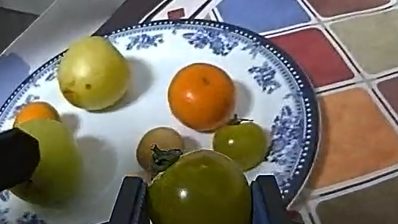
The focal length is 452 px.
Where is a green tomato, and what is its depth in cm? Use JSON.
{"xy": [200, 200], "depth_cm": 10.6}
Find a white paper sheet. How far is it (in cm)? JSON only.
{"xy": [89, 2], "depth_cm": 38.8}
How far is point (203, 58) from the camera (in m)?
0.328
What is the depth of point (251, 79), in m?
0.301
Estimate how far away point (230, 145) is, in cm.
24.1
